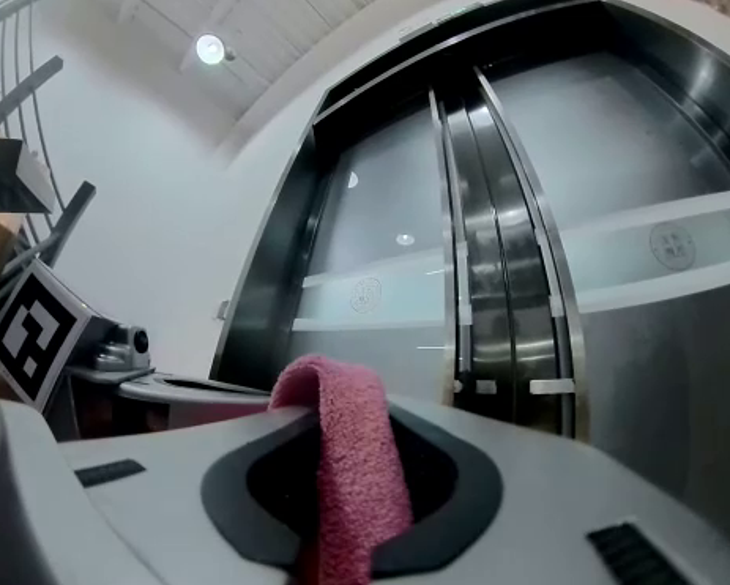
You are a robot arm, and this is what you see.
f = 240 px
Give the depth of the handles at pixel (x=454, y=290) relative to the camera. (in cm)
52.2 cm
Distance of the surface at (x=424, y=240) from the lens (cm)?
73.2 cm
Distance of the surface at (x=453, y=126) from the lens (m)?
0.827 m
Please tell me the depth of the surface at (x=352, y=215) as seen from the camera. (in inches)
39.8 in
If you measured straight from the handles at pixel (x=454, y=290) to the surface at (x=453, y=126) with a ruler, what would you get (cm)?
77.1 cm
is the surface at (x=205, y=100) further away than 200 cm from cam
Yes
